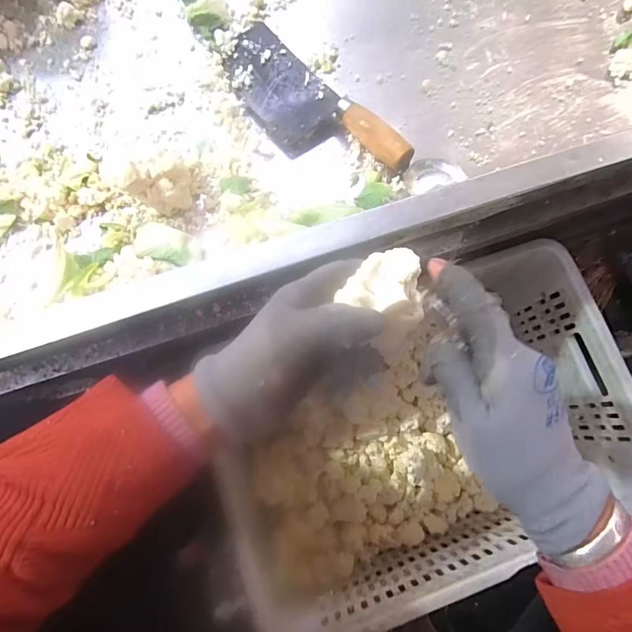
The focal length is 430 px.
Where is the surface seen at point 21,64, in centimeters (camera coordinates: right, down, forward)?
(-34.1, -29.2, 49.6)

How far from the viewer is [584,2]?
55.9 cm

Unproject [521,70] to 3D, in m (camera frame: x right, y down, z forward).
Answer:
(0.250, -0.298, 0.521)

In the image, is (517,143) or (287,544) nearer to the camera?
(517,143)

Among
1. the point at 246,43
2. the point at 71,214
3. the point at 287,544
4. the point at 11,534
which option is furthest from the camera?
the point at 287,544

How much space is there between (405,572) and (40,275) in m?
0.54

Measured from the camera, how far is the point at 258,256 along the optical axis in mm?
416

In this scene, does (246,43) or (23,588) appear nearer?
(23,588)

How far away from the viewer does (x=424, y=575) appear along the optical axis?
50.7 centimetres

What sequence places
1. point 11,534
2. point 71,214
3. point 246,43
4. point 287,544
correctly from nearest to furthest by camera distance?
point 11,534 → point 71,214 → point 246,43 → point 287,544

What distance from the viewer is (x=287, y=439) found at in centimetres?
61.2

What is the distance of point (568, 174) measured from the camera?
38.9 centimetres

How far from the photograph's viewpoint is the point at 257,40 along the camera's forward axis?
0.52 meters

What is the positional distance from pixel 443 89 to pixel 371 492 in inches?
20.77

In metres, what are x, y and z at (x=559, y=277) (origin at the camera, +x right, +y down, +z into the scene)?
(0.331, -0.052, 0.581)

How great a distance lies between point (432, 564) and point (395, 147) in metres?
0.49

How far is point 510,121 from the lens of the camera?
0.49 metres

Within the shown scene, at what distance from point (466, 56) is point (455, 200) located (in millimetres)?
270

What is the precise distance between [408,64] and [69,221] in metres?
0.43

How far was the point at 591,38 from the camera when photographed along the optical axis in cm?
54.1

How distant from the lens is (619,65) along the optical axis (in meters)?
0.52

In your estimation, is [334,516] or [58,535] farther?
[334,516]

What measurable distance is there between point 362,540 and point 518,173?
504 millimetres
